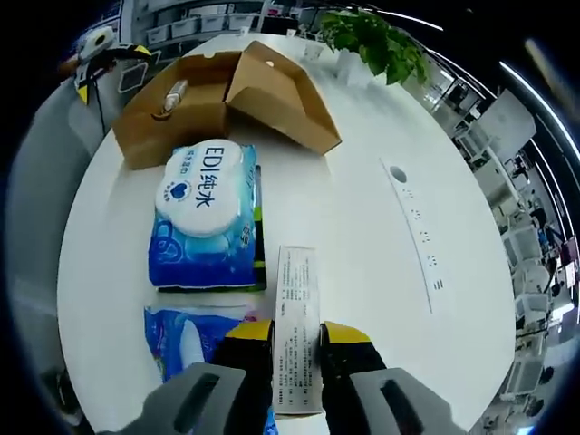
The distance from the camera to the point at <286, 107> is 17.2 centimetres.
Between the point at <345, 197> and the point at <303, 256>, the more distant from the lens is the point at <345, 197>.
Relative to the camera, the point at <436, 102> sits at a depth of 322.3 centimetres.
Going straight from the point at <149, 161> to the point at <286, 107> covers 19.7 centimetres.
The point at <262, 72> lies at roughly 25.8 centimetres from the camera.
